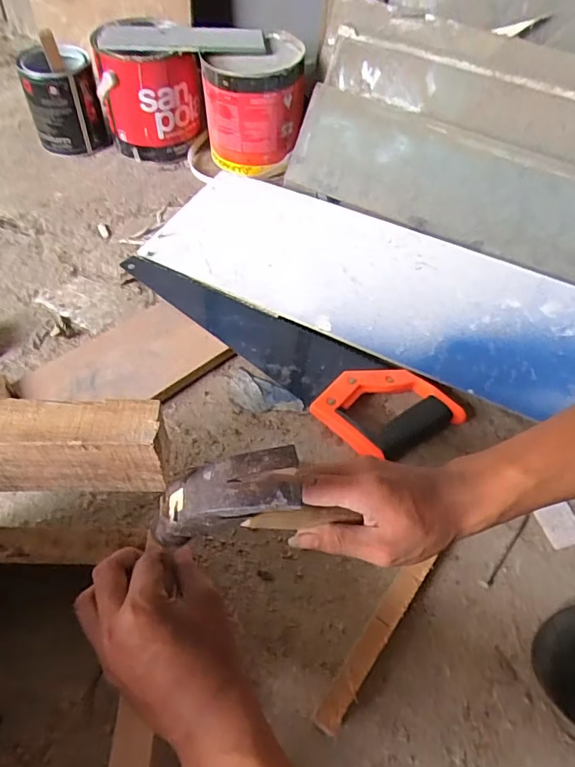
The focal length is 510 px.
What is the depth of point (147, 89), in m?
0.723
